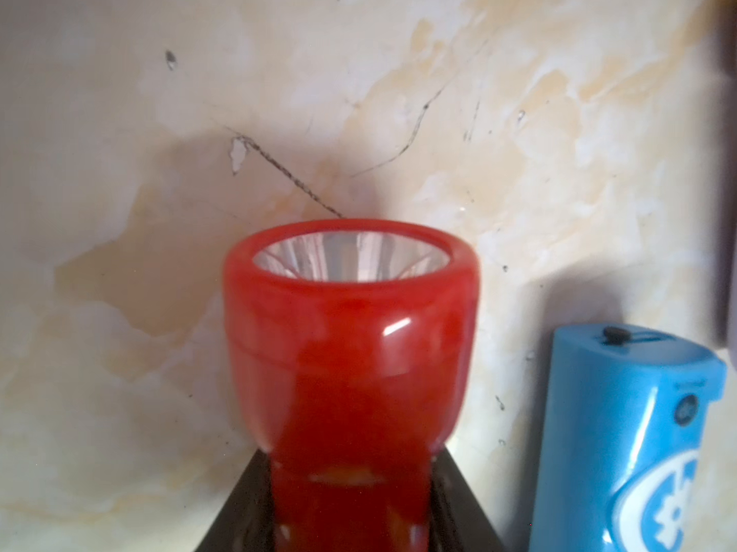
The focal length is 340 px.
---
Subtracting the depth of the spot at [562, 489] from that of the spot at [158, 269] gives -2.8 centimeters.
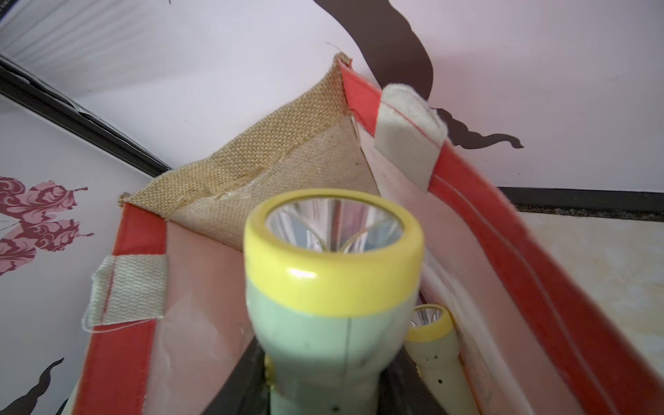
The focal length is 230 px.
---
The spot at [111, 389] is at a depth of 13.0 centimeters.
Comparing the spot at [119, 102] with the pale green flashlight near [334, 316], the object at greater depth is the spot at [119, 102].
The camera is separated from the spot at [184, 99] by 34.6 centimeters.
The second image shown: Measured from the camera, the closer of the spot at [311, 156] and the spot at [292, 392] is the spot at [292, 392].
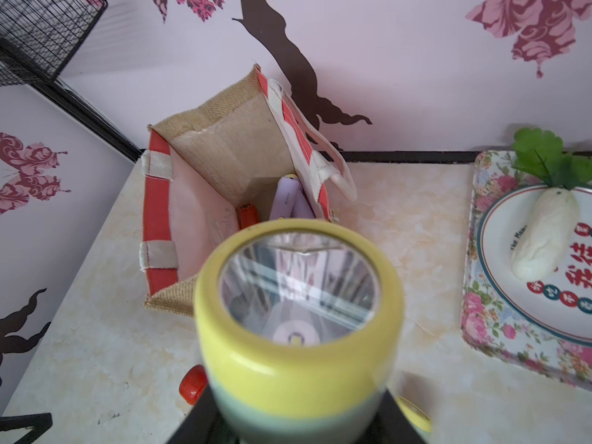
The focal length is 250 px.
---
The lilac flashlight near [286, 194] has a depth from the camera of 44.5 centimeters.
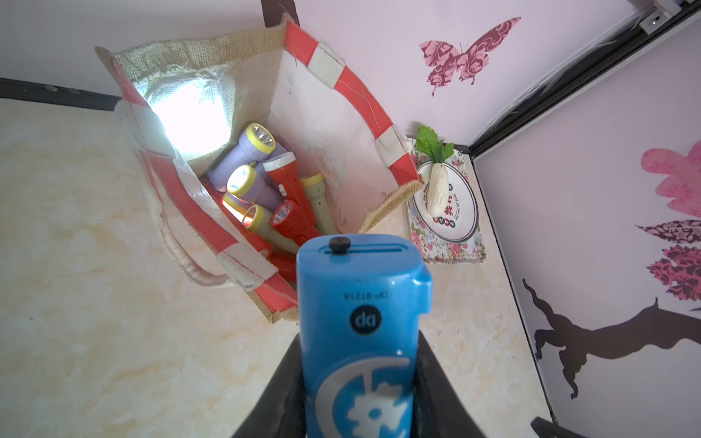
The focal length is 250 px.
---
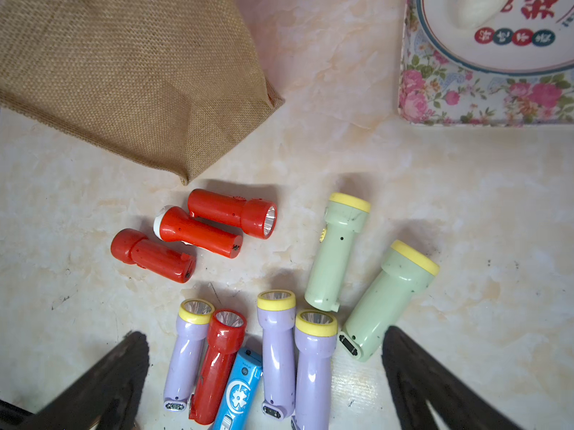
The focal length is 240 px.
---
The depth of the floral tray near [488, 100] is 28.5 centimeters.
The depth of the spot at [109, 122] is 21.5 centimeters.
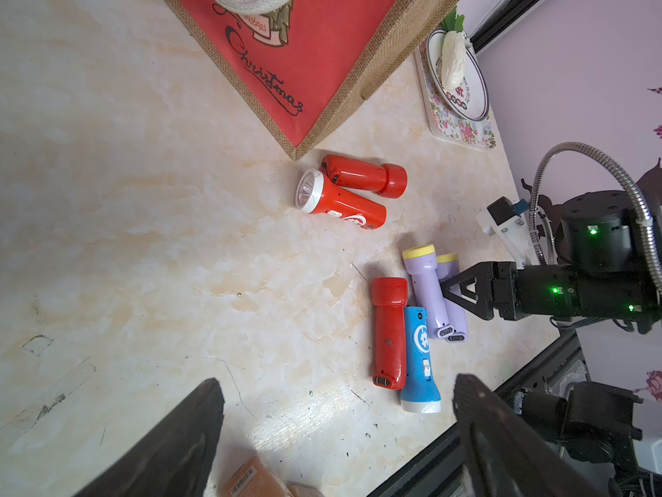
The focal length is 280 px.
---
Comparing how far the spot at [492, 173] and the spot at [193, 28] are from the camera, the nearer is the spot at [193, 28].
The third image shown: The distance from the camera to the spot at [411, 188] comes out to 45.0 centimeters.
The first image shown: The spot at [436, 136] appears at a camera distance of 8.6 centimeters.
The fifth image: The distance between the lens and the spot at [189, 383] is 30.6 centimeters.
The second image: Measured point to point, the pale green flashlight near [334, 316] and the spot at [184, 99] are 39.6 centimeters apart.
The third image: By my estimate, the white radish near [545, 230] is 31.7 centimeters from the camera.
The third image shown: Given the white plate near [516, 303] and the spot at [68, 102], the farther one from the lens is the spot at [68, 102].
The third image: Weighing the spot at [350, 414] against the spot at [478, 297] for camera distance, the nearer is the spot at [350, 414].
